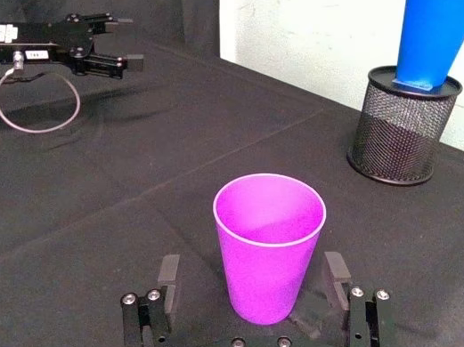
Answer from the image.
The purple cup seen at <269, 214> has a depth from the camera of 23.8 cm.
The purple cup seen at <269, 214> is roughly 5.4 cm across.
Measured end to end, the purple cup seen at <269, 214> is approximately 9.1 cm.
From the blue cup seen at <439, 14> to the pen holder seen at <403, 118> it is 9.2 cm.
